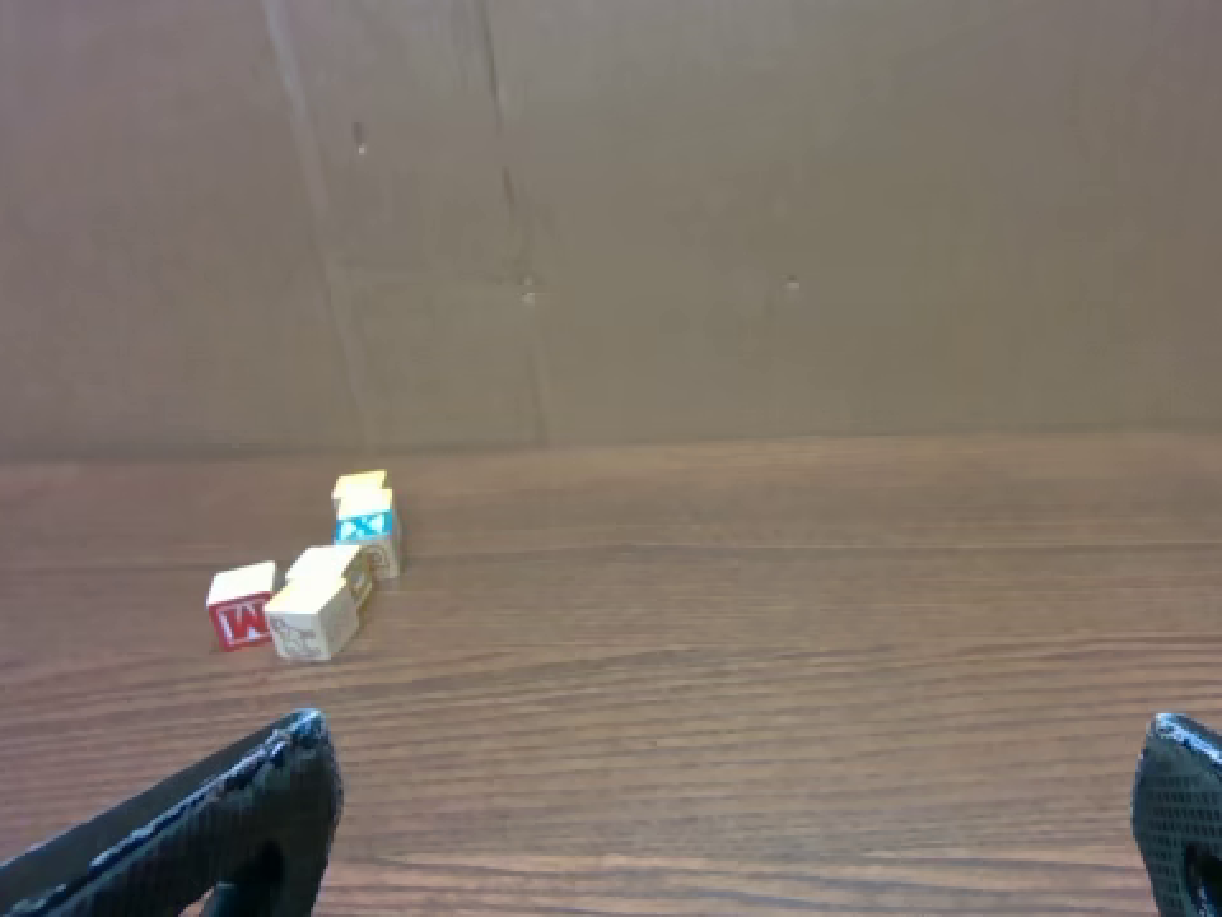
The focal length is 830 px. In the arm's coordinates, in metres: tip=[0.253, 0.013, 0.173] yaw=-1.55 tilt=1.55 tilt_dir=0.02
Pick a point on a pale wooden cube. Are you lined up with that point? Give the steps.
Pale wooden cube: at (311, 610)
Going straight down, the gripper lands: below the image
Offset right in the image ≈ -0.216 m
Offset up in the image ≈ 0.259 m
Image right, in the arm's axes = (cos(yaw), sin(yaw)) = (cos(-1.55), sin(-1.55)) = (0.021, -1.000)
Image up, in the arm's axes = (-sin(yaw), cos(yaw)) = (1.000, 0.021)
Move = offset right × image right + offset up × image up = -0.216 × (0.021, -1.000) + 0.259 × (1.000, 0.021) = (0.254, 0.221) m
Goal = tip + move = (0.253, 0.013) + (0.254, 0.221) = (0.507, 0.234) m
Distance to move = √(0.254² + 0.221²) = 0.337 m
Lined up (within 0.02 m)? 0.337 ≥ 0.02, so no
